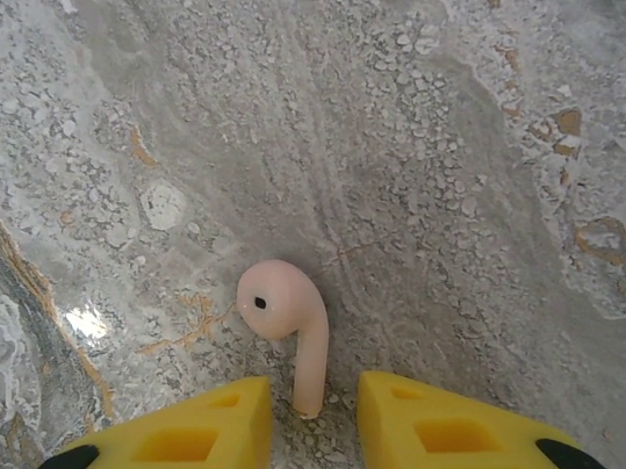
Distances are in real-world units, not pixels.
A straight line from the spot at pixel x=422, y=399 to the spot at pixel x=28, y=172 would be 99 mm long.
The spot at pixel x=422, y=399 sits 77 mm from the camera.
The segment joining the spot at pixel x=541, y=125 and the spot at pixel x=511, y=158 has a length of 9 mm.
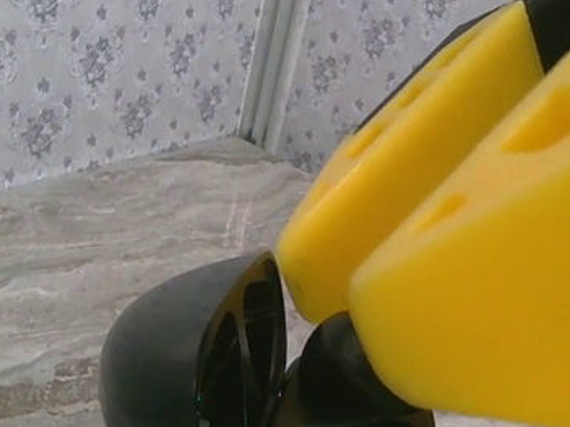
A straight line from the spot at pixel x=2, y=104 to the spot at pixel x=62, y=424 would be 322 mm long.
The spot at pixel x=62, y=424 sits 368 mm from the camera.
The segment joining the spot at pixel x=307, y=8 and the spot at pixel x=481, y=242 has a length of 783 mm.
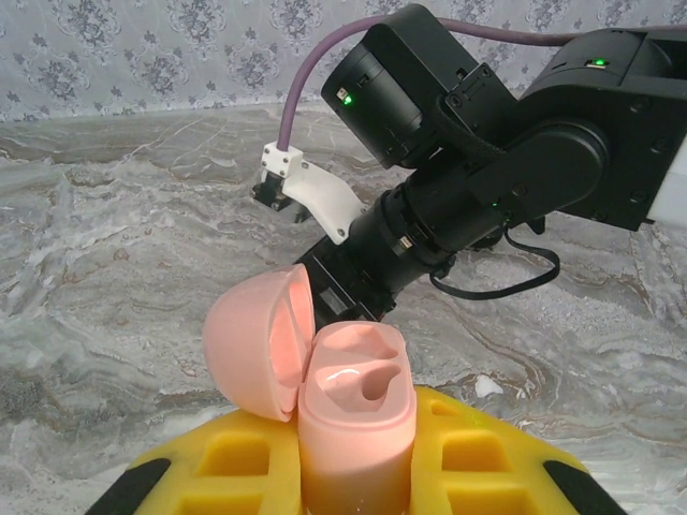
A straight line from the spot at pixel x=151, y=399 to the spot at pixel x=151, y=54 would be 413 mm long.
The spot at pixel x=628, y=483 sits 296 mm from the camera.
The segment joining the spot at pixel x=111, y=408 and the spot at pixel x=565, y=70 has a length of 347 mm.
